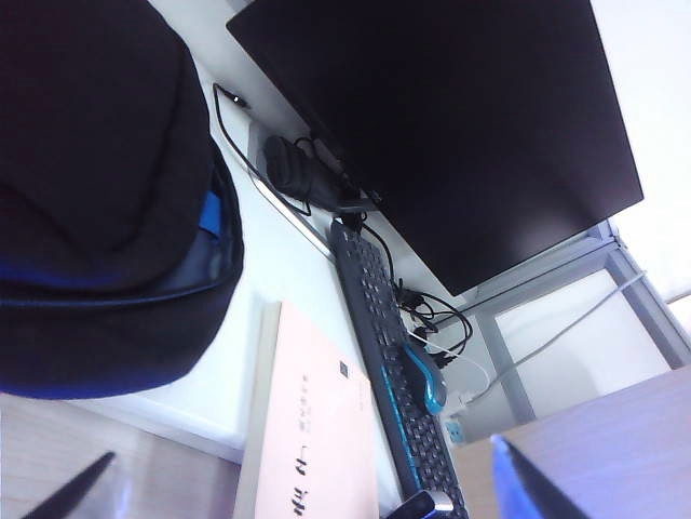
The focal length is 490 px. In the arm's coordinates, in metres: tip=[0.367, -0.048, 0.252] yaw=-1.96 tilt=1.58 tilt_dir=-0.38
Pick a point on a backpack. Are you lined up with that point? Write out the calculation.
Backpack: pixel (98, 195)
Going straight down, the gripper lands: below the picture
Offset right in the picture ≈ -0.060 m
Offset up in the picture ≈ 0.138 m
Picture right, in the arm's axes = (cos(yaw), sin(yaw)) = (cos(-1.96), sin(-1.96)) = (-0.379, -0.925)
Picture up, in the arm's axes = (-sin(yaw), cos(yaw)) = (0.925, -0.379)
Move = offset right × picture right + offset up × picture up = -0.060 × (-0.379, -0.925) + 0.138 × (0.925, -0.379) = (0.150, 0.003) m
New position = tip + move = (0.367, -0.048) + (0.150, 0.003) = (0.517, -0.045) m
Distance to move = √(0.150² + 0.003²) = 0.150 m
Lined up (within 0.02 m)? 0.150 ≥ 0.02, so no
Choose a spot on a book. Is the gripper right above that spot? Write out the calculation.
Book: pixel (314, 434)
Going straight down, the gripper lands: below the picture
Offset right in the picture ≈ 0.183 m
Offset up in the picture ≈ 0.224 m
Picture right, in the arm's axes = (cos(yaw), sin(yaw)) = (cos(-1.96), sin(-1.96)) = (-0.379, -0.925)
Picture up, in the arm's axes = (-sin(yaw), cos(yaw)) = (0.925, -0.379)
Move = offset right × picture right + offset up × picture up = 0.183 × (-0.379, -0.925) + 0.224 × (0.925, -0.379) = (0.138, -0.254) m
New position = tip + move = (0.367, -0.048) + (0.138, -0.254) = (0.505, -0.302) m
Distance to move = √(0.138² + (-0.254)²) = 0.289 m
Lined up (within 0.02 m)? 0.289 ≥ 0.02, so no
